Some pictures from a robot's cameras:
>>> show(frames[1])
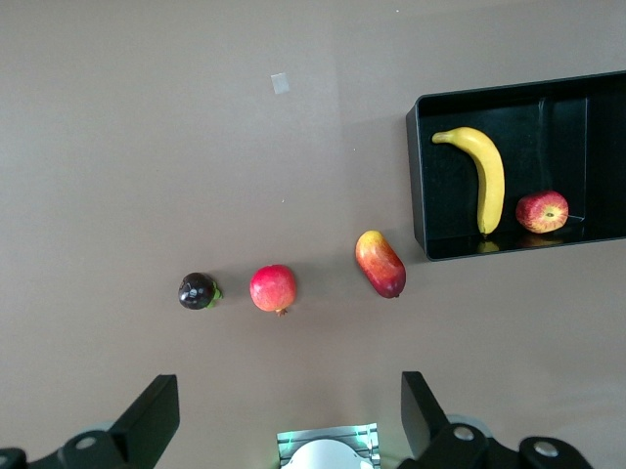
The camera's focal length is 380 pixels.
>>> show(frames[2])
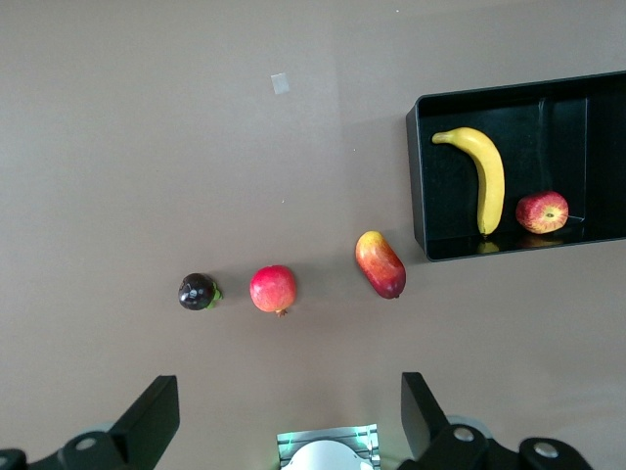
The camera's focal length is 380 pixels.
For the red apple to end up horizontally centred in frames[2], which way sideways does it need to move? left
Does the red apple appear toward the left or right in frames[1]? right
